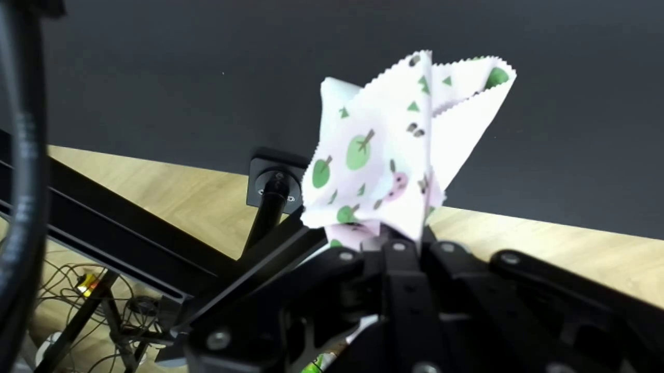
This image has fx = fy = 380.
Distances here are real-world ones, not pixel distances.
Say how far pixel (206, 216) is from pixel (105, 173). roughly 0.41 m
Give a pixel on the white cloth, and its distance along the optical axis in metres. (366, 156), 0.16 m
What's the camera depth reading for pixel (39, 329)? roughly 2.18 m
